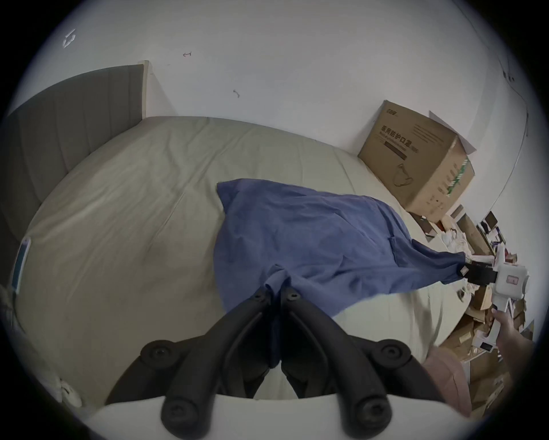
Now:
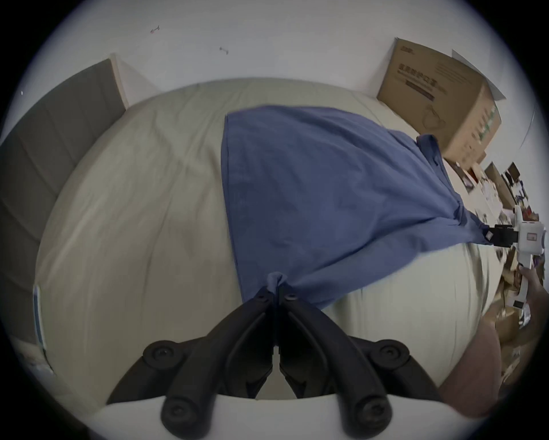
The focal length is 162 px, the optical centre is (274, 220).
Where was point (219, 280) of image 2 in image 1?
[196, 264]
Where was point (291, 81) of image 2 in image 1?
[284, 134]
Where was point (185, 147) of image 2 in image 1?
[189, 175]
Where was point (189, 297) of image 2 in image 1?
[174, 271]
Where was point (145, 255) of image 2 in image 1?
[149, 240]
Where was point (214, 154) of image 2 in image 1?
[210, 187]
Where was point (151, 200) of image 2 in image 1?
[159, 205]
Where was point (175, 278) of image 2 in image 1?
[168, 258]
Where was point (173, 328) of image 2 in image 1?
[157, 288]
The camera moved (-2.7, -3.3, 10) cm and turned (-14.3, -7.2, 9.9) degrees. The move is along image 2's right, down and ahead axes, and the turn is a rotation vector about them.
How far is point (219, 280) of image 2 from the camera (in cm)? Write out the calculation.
In image 1: (196, 264)
Lens distortion: too large to triangulate
Depth ~ 14.4 cm
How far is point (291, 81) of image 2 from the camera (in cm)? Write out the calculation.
In image 1: (284, 134)
Lens distortion: too large to triangulate
Depth ~ 58.3 cm
